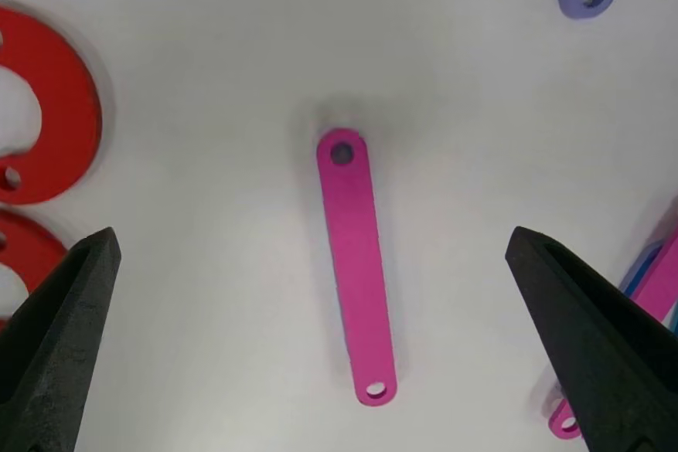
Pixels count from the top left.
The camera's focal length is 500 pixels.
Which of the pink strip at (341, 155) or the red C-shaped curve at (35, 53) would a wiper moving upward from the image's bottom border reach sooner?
The pink strip
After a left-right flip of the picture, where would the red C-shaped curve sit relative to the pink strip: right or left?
Right
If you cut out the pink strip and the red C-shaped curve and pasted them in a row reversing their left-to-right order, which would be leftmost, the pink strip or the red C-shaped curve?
The pink strip
